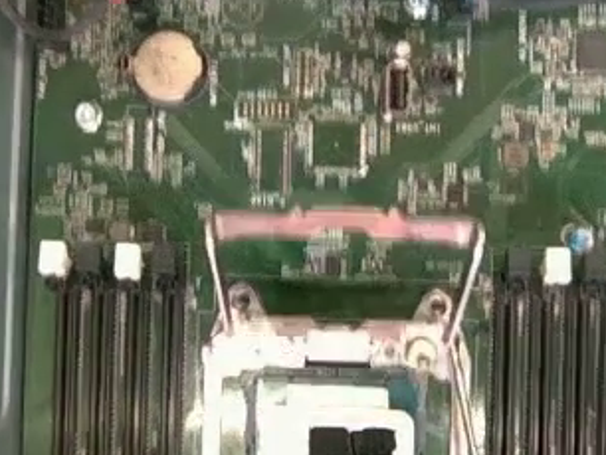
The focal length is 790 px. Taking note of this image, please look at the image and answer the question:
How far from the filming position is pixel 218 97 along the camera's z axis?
0.739 ft

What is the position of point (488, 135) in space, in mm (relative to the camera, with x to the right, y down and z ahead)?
(53, -27, 224)

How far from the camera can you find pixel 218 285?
224 millimetres

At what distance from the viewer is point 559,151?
22.4 centimetres

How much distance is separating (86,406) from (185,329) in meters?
0.04

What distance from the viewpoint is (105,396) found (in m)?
0.23

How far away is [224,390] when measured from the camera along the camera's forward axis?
0.23 m

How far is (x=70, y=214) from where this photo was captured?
22.9 cm

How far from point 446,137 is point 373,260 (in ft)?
0.13

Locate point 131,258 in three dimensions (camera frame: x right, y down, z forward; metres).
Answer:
(-0.046, 0.008, 0.211)

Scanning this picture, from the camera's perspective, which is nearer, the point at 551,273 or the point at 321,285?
the point at 551,273

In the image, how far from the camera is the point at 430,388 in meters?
0.23

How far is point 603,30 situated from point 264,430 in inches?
5.84

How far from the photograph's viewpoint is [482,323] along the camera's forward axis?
0.23 m

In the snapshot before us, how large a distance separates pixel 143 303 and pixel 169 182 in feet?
0.12

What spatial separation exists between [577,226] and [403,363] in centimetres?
6.3

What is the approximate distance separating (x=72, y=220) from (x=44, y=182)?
0.01 meters

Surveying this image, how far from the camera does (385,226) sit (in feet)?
0.74

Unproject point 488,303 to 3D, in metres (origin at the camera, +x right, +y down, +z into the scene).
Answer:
(0.053, 0.021, 0.226)
